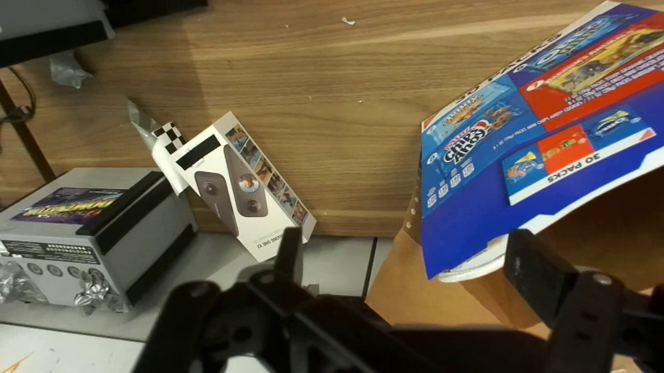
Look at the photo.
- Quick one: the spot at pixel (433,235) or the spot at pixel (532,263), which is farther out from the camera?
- The spot at pixel (433,235) is further away.
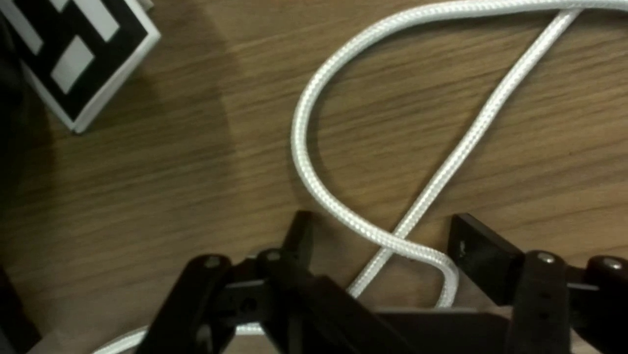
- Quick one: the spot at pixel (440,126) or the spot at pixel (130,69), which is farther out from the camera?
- The spot at pixel (440,126) is further away.
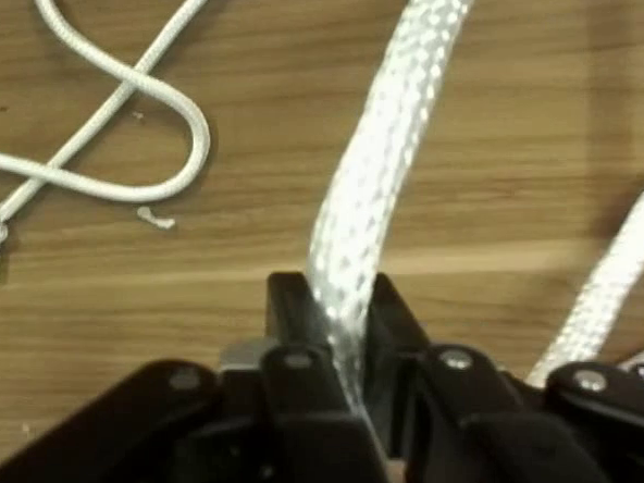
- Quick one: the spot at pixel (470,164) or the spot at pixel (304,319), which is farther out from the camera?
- The spot at pixel (470,164) is further away.
